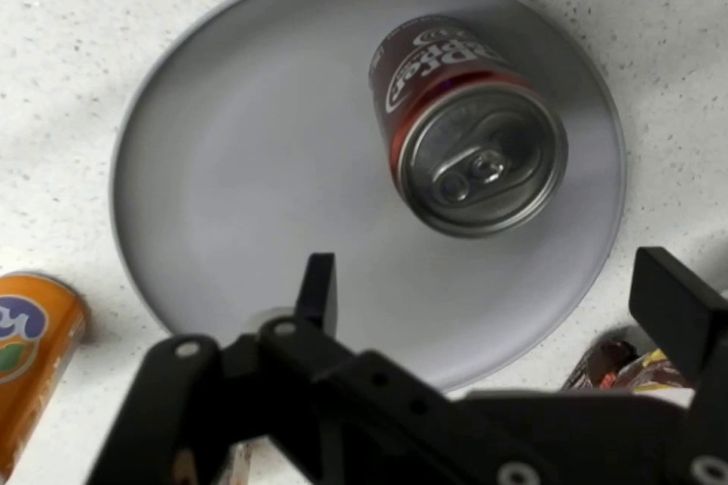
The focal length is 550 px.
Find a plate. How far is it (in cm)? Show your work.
Position in the image: (248, 172)
Opposite edges: (131, 110), (621, 215)
Size in the image = sqrt((621 - 131)^2 + (215 - 110)^2) = 501 px
True size ≈ 25.4 cm
Depth = focal length * true size / size in the image = 550 * 25.4 / 501 = 27.9 cm
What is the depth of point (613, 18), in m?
0.262
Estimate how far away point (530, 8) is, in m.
0.241
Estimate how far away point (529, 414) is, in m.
0.090
